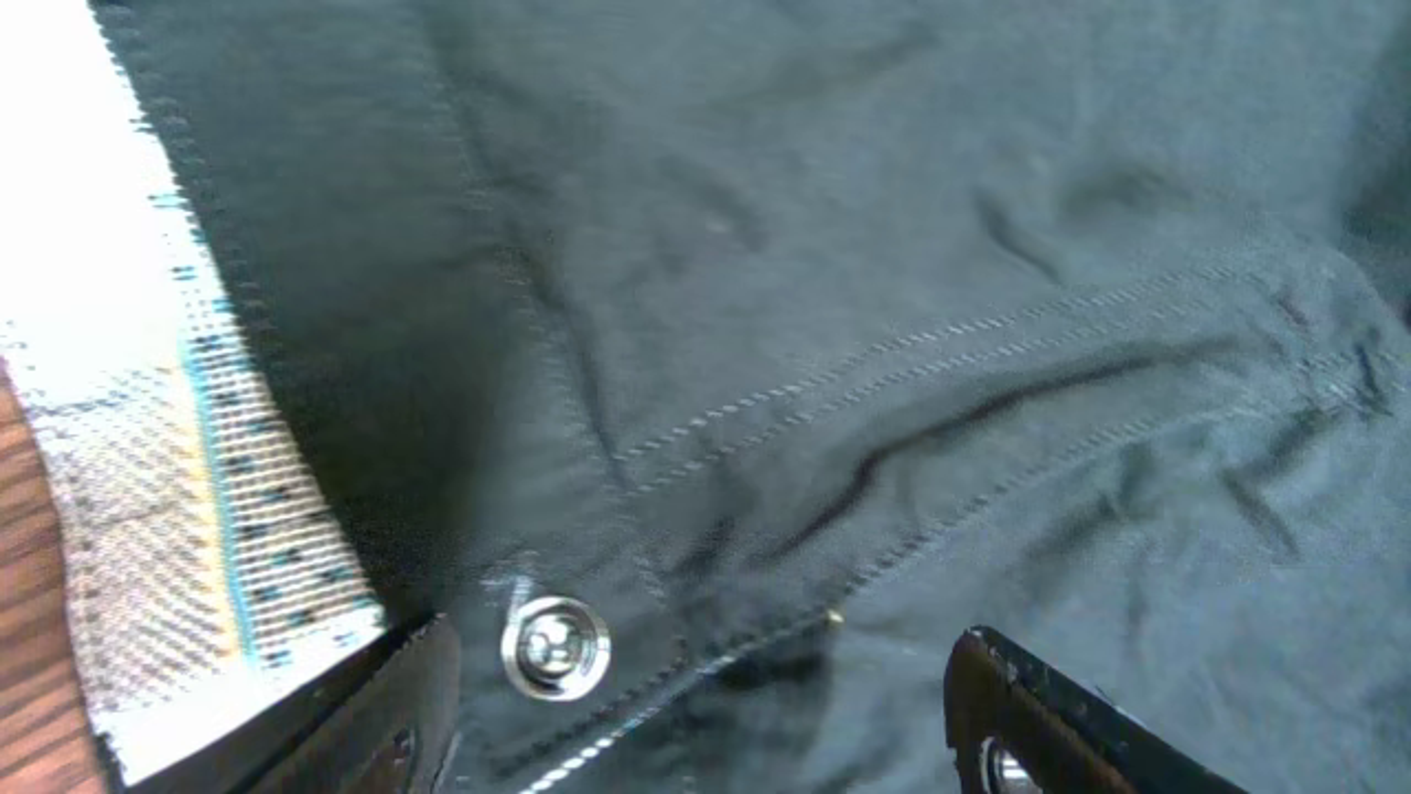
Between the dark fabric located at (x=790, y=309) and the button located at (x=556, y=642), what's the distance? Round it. Approx. 3 inches
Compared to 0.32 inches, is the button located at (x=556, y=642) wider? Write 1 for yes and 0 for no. 1
